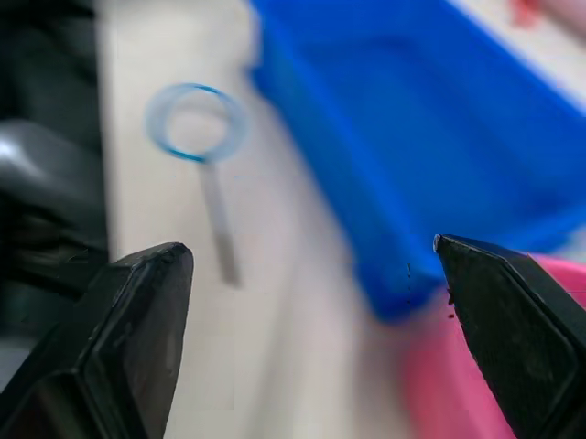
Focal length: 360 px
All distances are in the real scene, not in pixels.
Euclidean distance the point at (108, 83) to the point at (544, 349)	16 inches
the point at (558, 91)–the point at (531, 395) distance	11 inches
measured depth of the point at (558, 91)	10 inches
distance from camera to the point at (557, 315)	2 inches
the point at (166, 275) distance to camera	3 inches
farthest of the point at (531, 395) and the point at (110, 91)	The point at (110, 91)
